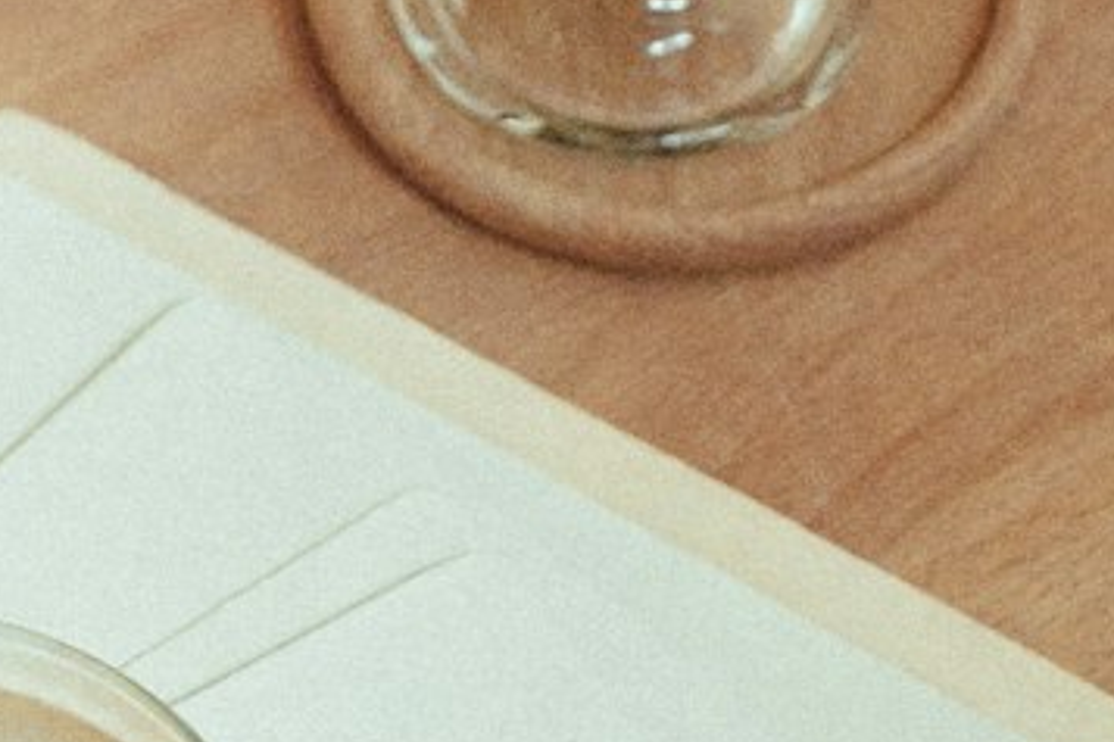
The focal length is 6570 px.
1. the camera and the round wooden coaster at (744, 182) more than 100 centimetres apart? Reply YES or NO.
NO
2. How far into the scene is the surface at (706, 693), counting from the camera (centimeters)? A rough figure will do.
Looks like 75 centimetres.
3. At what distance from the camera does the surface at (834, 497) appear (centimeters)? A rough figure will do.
78 centimetres, roughly.
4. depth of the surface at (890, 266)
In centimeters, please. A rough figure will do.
80 centimetres or so.
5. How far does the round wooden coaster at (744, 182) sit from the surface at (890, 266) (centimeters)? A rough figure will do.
Straight line: 2 centimetres.
